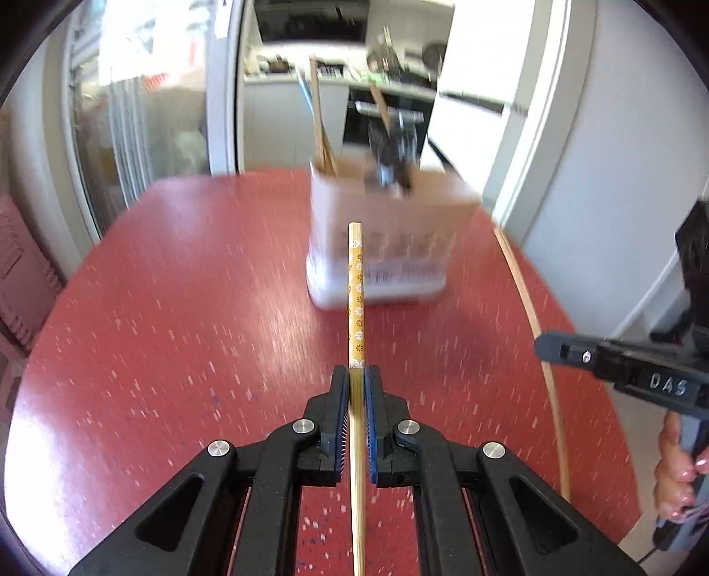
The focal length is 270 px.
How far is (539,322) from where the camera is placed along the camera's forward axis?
0.322m

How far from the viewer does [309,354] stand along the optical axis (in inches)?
9.74

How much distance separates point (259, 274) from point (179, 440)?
207mm

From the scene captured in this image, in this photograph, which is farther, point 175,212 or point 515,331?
point 175,212

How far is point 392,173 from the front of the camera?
22.8 centimetres

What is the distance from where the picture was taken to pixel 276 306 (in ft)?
0.918

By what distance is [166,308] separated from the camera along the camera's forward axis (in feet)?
0.831

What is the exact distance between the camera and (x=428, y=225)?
23.4 cm

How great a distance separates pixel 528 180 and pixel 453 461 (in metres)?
0.591

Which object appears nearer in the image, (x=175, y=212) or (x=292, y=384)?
(x=292, y=384)

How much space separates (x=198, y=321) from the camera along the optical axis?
0.819 feet

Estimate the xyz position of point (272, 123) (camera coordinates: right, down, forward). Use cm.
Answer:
(-63.3, -131.8, 162.4)

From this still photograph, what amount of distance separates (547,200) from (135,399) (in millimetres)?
763

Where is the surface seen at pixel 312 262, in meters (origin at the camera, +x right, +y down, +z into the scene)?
(-0.046, -0.040, 0.266)

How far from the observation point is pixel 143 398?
7.11 inches

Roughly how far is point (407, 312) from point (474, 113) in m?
0.764

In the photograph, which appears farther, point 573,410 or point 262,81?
point 262,81

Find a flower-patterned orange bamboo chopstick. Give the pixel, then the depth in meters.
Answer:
(355, 292), 0.140 meters
